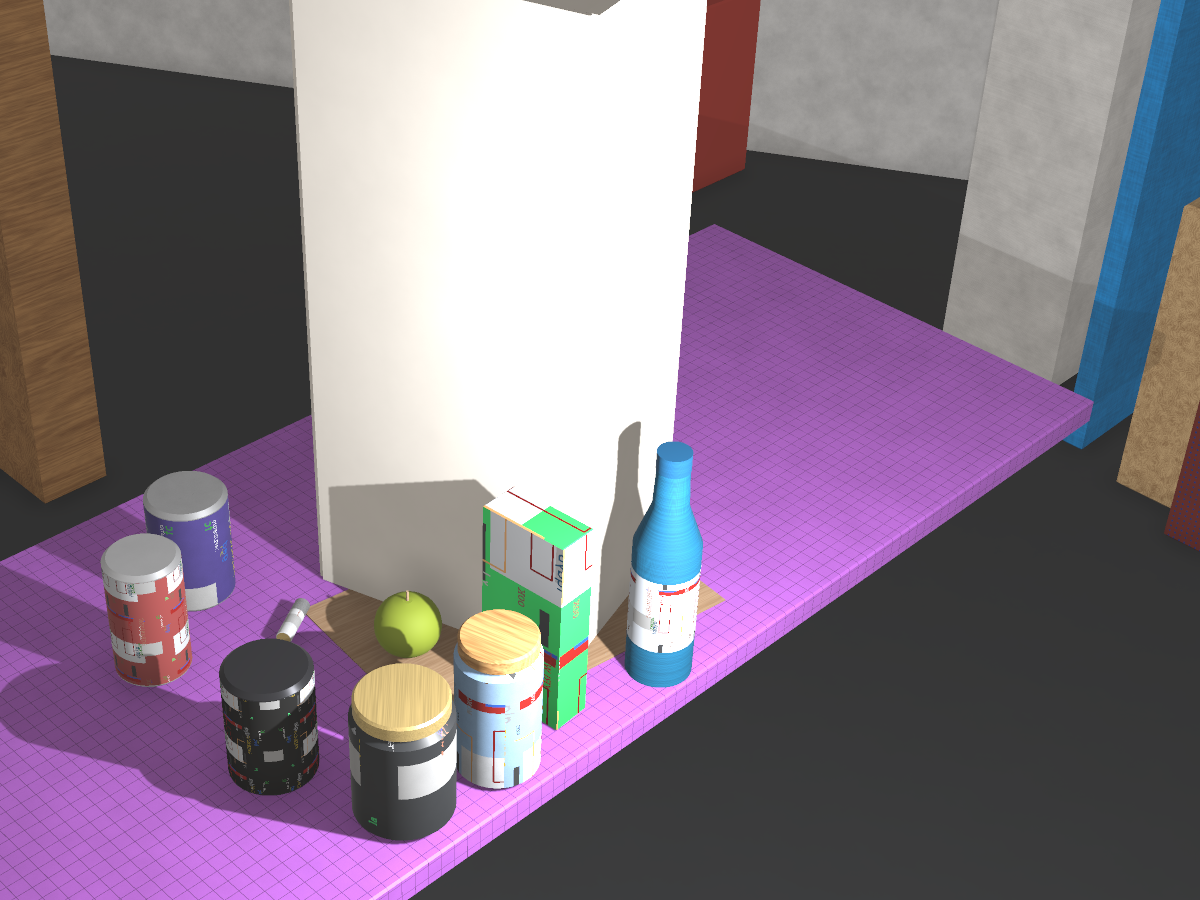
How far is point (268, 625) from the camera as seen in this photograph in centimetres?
167.5

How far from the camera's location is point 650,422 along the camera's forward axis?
1646 millimetres

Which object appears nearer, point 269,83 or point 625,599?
point 625,599

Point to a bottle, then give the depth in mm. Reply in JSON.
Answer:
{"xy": [665, 577], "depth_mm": 1558}

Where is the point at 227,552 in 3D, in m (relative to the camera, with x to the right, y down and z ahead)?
(-0.336, 0.092, 1.675)

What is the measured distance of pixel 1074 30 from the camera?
118.02 inches

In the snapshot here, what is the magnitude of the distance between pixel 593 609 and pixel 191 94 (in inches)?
113.44

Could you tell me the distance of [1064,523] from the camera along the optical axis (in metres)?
2.999

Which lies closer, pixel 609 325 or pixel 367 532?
pixel 609 325

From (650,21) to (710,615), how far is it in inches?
22.76

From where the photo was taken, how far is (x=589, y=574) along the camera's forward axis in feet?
4.966

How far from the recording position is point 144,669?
5.198 feet

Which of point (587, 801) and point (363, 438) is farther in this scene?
point (587, 801)

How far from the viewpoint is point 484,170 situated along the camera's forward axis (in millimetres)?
1409

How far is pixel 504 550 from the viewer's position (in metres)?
1.516

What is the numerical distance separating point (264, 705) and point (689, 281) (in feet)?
3.135

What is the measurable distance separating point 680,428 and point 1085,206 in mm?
1413

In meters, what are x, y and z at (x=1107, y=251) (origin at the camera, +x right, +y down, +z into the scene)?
(0.814, -0.318, 2.981)
